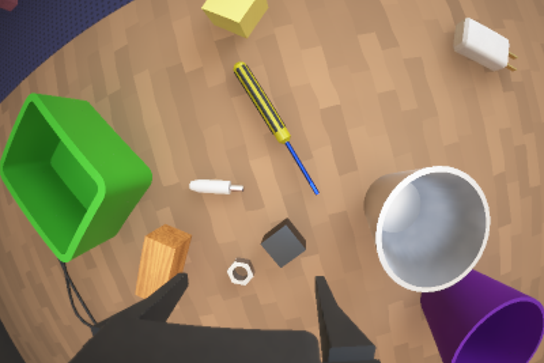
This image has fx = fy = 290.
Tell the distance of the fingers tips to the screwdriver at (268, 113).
Something like 123mm.
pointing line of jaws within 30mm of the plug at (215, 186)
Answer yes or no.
No.
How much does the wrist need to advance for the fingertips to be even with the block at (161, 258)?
Roughly 60mm ahead of the tips.
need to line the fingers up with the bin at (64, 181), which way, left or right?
Going by the photo, left.
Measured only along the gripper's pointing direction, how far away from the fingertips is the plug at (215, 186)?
It's 86mm.
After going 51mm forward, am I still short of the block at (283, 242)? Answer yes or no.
Yes.
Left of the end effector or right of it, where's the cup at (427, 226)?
My answer: right.
